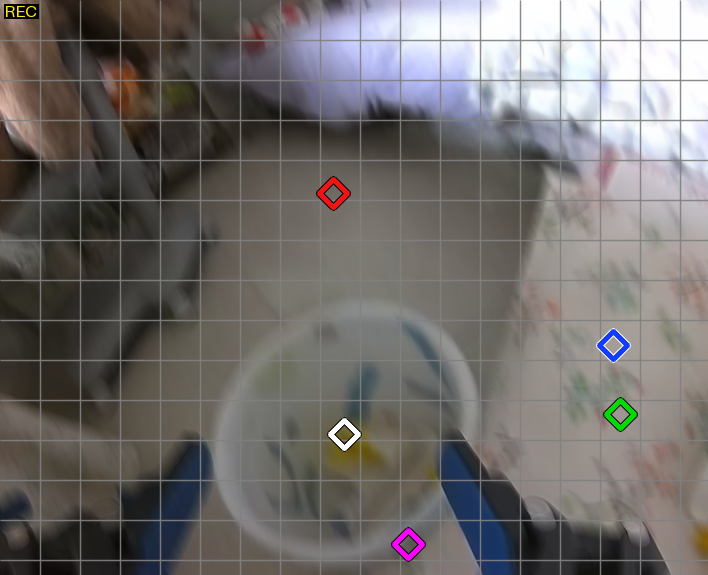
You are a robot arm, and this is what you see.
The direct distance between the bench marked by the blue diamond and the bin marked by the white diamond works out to 10.0 in.
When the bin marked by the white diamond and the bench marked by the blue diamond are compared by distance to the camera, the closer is the bench.
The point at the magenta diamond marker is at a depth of 6.0 in.
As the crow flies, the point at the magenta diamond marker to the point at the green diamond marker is 5.5 in.
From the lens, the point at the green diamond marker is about 6.1 in away.
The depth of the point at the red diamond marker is 37.5 in.
